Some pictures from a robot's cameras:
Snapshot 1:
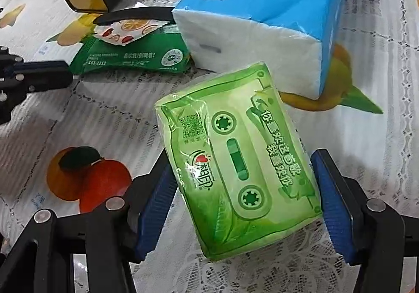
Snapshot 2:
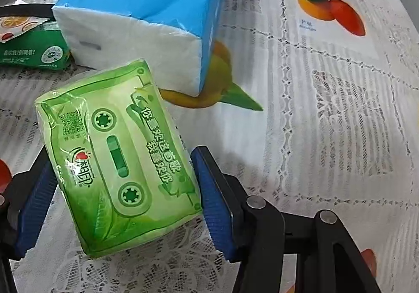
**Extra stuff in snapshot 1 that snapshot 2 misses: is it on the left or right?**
left

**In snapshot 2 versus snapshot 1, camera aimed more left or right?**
right

